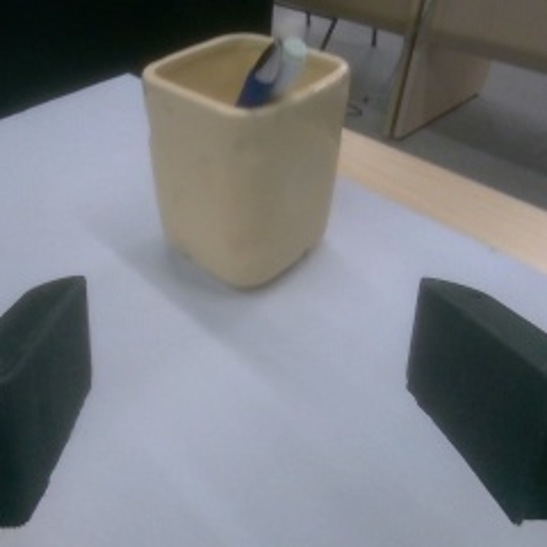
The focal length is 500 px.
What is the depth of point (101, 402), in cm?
23.7
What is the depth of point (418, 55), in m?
1.543
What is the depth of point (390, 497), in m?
0.200
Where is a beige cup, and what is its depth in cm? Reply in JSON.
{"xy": [247, 160], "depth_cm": 22.1}
